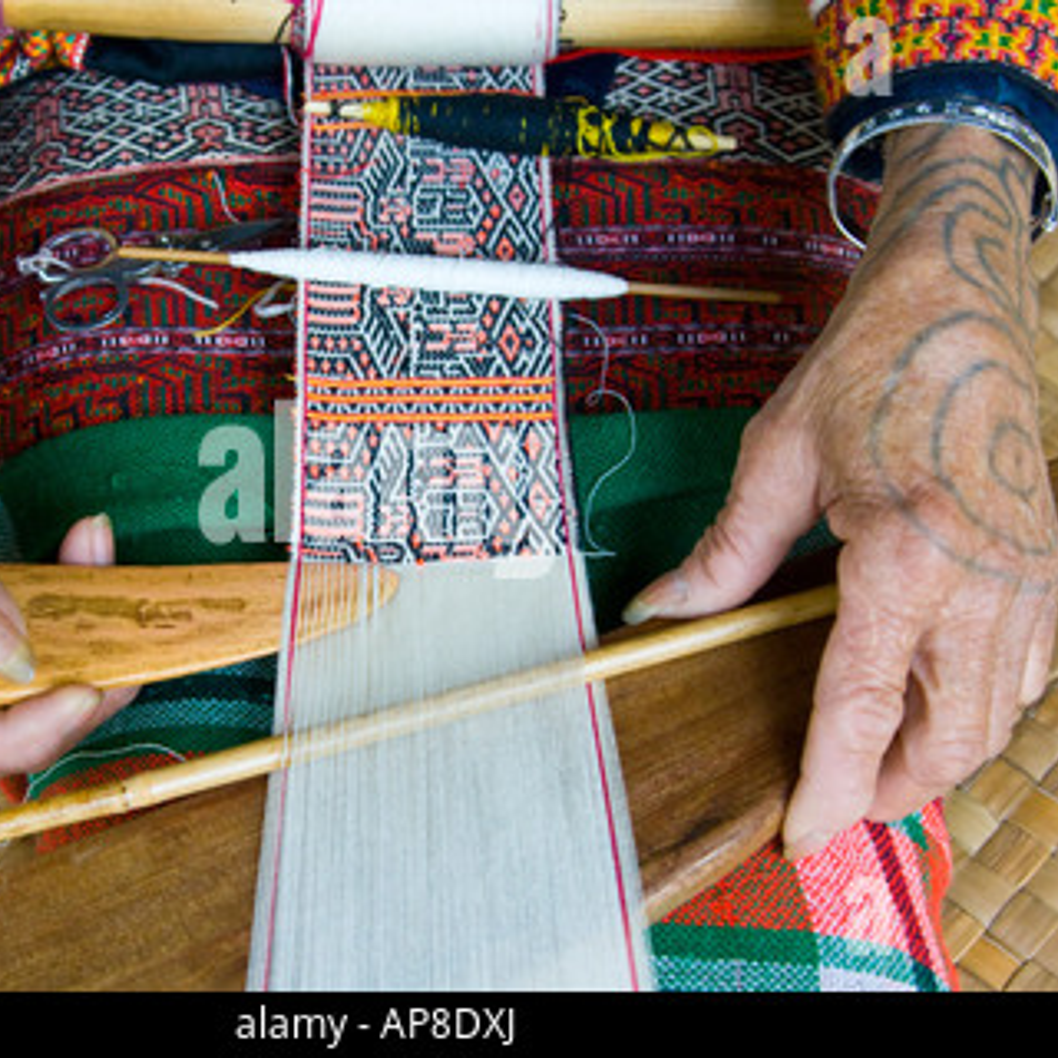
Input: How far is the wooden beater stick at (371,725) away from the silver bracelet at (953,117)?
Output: 11.0 inches
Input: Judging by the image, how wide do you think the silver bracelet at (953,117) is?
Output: 2.7 inches
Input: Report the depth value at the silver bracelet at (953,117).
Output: 26.3 inches
